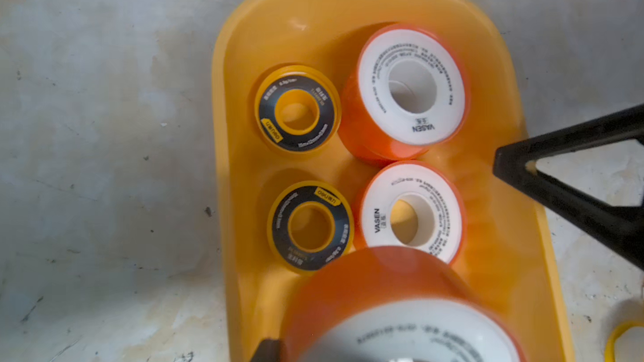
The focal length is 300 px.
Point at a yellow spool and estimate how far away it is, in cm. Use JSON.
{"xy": [296, 101], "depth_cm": 19.5}
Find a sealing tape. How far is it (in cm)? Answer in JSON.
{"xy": [385, 306], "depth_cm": 6.7}
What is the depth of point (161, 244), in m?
0.186
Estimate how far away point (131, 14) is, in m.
0.207
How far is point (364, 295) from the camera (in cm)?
7.1
